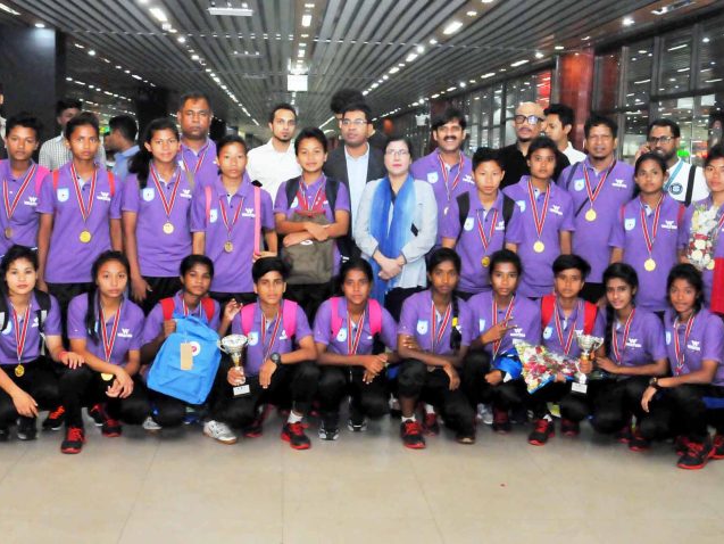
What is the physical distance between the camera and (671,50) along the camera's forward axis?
10344 mm

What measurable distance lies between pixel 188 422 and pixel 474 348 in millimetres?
1655

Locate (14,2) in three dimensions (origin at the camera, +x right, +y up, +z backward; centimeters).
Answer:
(-428, 331, -989)

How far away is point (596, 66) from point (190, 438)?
33.0 ft

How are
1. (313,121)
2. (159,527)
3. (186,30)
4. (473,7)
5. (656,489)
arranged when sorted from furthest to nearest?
(313,121)
(186,30)
(473,7)
(656,489)
(159,527)

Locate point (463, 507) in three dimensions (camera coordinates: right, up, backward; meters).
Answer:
(0.43, -1.00, -3.46)

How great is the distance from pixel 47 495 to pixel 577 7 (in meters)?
8.10

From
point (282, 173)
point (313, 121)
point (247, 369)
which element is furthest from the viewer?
point (313, 121)

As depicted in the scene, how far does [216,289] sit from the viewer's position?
4641mm

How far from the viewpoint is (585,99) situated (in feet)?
41.3

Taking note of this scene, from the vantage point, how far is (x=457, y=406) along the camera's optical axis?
14.3 ft

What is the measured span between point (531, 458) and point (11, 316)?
2753mm

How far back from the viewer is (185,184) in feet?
15.2

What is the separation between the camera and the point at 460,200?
190 inches

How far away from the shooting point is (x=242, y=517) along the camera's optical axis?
10.7 feet

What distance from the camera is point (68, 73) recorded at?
701 inches

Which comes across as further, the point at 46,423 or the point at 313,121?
the point at 313,121

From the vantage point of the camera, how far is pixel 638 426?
4280 mm

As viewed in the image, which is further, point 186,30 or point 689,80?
point 186,30

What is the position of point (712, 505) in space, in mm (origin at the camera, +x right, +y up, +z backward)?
(1526, -1019, -3585)

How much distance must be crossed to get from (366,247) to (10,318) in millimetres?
1991

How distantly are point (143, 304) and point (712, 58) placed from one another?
288 inches

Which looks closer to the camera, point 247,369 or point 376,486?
point 376,486
